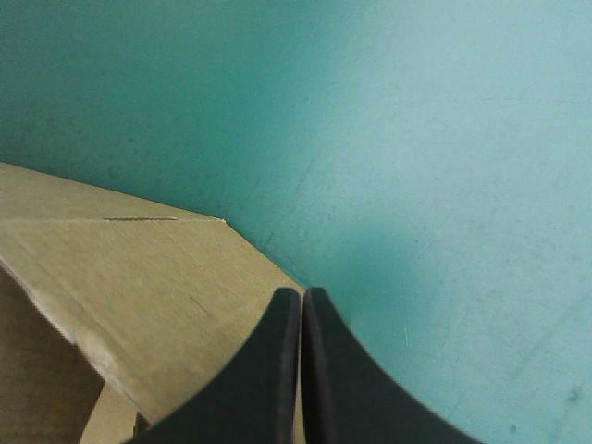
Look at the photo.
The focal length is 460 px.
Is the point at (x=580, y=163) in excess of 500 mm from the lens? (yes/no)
No.
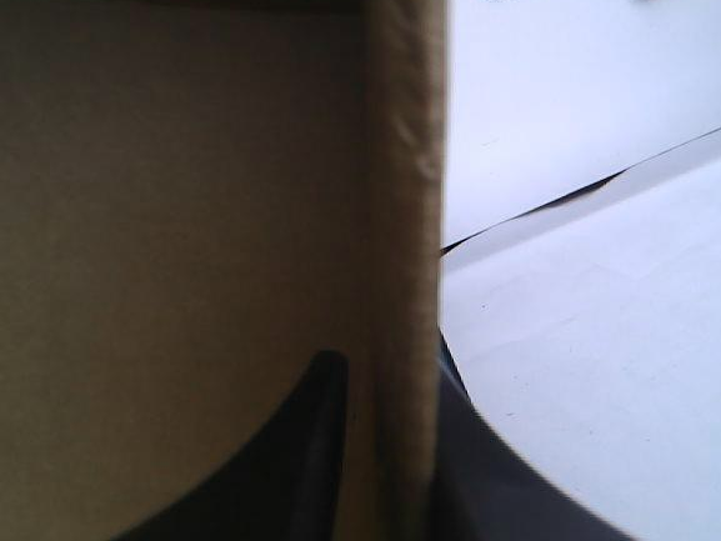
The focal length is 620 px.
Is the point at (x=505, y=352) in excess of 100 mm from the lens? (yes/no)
Yes.
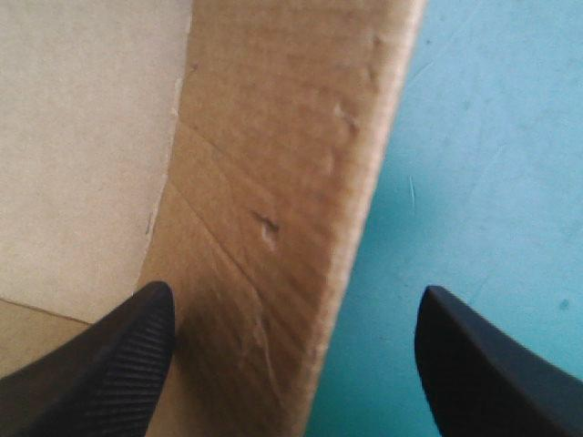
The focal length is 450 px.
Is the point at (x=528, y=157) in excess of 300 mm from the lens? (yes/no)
No.
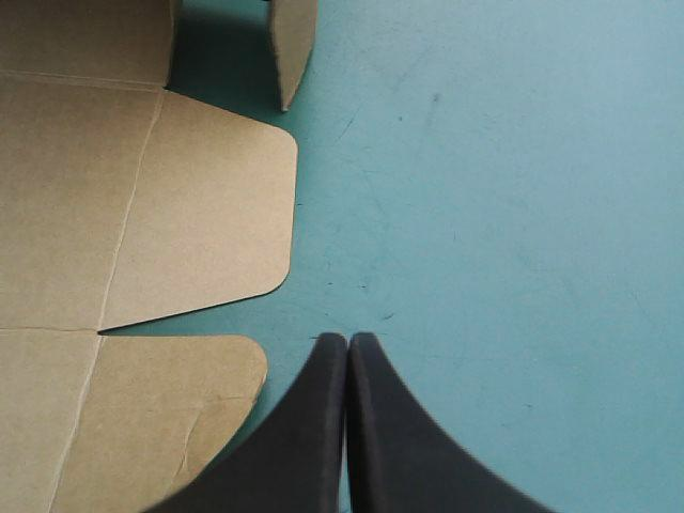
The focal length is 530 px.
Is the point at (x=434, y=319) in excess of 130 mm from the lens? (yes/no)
Yes.
